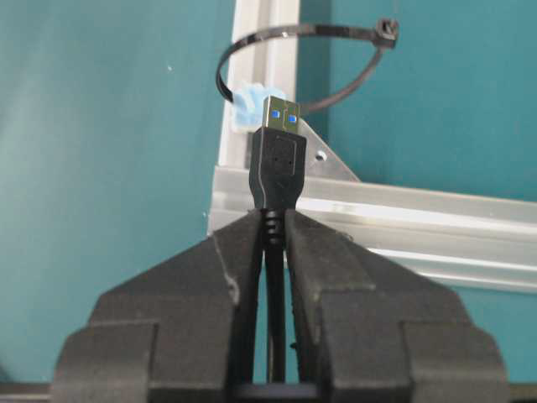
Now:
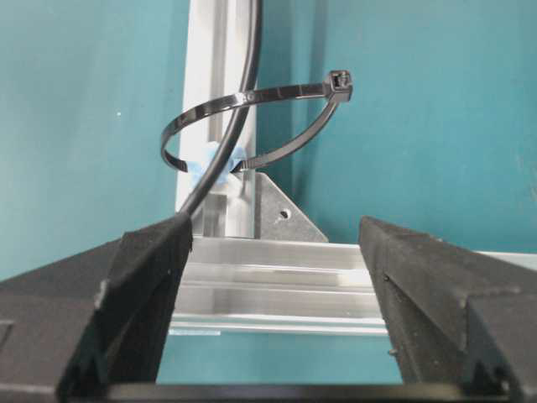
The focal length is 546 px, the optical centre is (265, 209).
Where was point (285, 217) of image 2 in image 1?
[321, 160]
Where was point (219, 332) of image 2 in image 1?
hidden
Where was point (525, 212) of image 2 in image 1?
out of view
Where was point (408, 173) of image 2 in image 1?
[439, 135]
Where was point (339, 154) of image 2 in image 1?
[374, 114]
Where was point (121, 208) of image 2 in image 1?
[168, 149]
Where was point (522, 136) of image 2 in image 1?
out of view
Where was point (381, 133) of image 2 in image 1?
[415, 98]
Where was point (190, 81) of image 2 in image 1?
[238, 34]
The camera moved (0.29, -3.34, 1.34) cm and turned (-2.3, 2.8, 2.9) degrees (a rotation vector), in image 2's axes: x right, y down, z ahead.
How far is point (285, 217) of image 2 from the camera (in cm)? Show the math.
Match in image 1: (321, 160)
Lens distortion: small
Corrected for the turn = (321, 160) rotated by (2.3, -2.8, -2.9) degrees = (291, 136)
Shift in y = 136 − 217 = -81 px
Pixels from centre = 136 − 209 = -73 px
Depth = (focal length × move down − pixels from centre × move ahead) ÷ shift = (546 × (-3.34) − (-73) × 1.34) ÷ (-81) = (-1823.64 − (-97.82)) ÷ (-81) = -1725.82 ÷ (-81) = 21.3 cm
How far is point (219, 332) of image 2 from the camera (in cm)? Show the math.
Match in image 1: hidden, so can't triangulate
Estimated depth ≈ 20.9 cm
